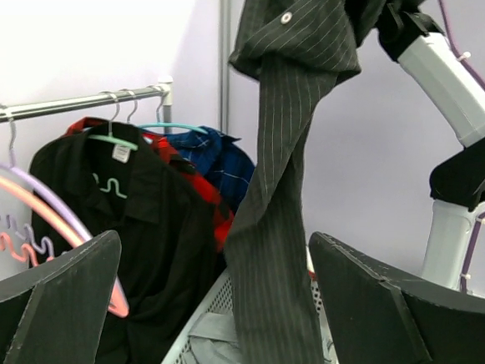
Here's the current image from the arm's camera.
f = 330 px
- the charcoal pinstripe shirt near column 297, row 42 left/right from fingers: right by 0.085 m
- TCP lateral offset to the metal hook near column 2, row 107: left by 0.270 m
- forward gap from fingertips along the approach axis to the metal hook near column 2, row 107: 0.259 m
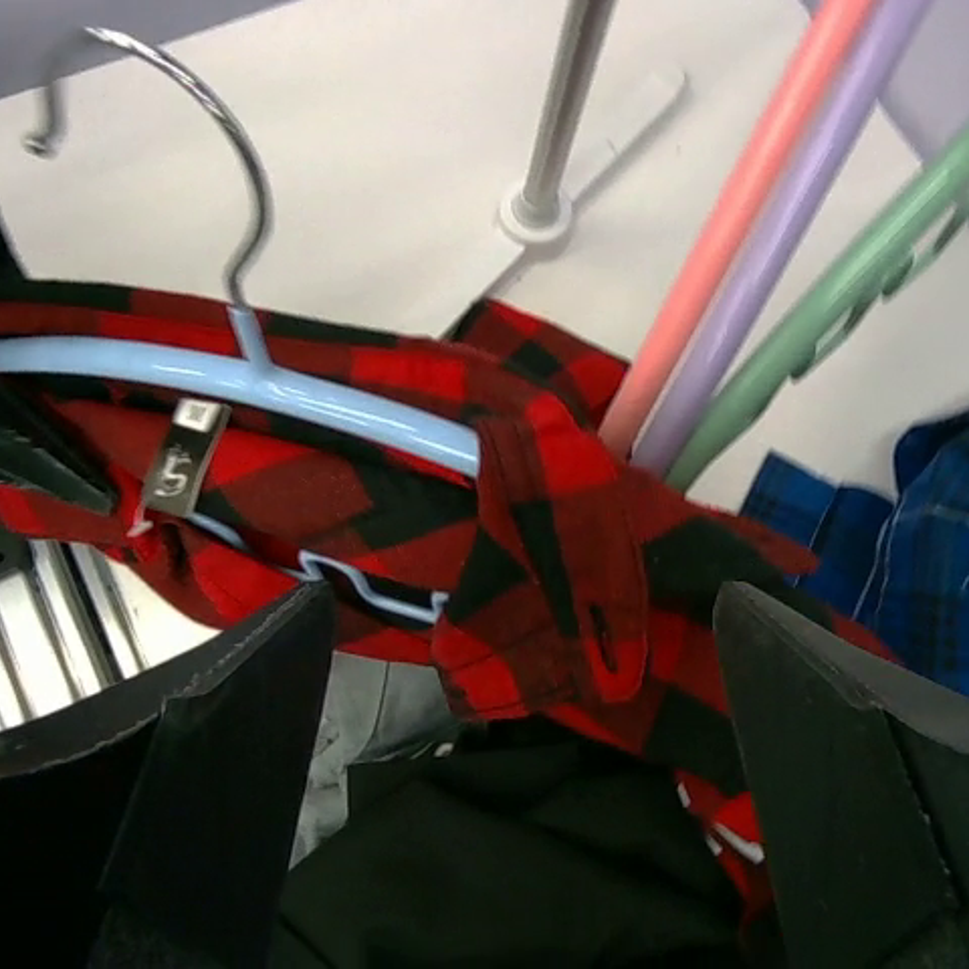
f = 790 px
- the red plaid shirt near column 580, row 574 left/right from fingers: right by 0.014 m
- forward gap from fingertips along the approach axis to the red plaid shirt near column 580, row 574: 0.036 m
